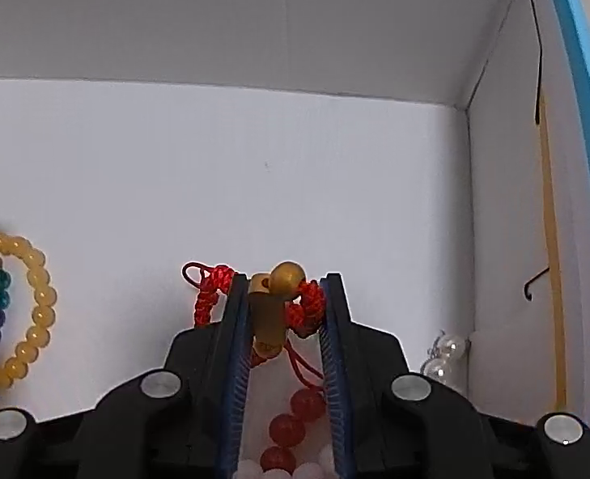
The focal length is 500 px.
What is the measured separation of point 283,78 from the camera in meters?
0.24

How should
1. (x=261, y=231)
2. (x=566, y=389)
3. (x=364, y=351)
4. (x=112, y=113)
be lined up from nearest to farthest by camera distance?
(x=364, y=351) < (x=566, y=389) < (x=261, y=231) < (x=112, y=113)

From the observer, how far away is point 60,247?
8.83 inches

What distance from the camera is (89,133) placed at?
24.4 centimetres

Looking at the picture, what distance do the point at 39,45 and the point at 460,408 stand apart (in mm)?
258

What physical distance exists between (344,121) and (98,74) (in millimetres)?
137

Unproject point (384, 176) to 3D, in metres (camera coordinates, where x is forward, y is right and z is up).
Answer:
(0.233, 0.043, 0.029)

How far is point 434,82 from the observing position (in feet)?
0.74

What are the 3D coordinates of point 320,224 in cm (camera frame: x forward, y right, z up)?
(22.6, 1.2, 0.7)

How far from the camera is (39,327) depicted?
20.7 cm

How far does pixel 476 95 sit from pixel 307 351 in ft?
0.47

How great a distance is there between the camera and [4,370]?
0.20 metres

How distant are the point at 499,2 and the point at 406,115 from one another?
8.1cm

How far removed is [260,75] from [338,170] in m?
0.06

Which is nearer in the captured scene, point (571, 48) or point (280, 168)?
point (571, 48)

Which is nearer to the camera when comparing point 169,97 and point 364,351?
point 364,351

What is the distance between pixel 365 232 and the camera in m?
0.22

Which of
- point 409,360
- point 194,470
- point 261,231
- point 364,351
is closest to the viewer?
point 194,470

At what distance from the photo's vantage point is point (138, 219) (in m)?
0.23

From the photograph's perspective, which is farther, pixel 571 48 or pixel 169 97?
pixel 169 97

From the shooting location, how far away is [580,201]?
11.3 centimetres

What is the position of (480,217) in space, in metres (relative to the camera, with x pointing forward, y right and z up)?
(0.212, 0.083, 0.008)

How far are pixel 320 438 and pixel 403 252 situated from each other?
8.9 centimetres
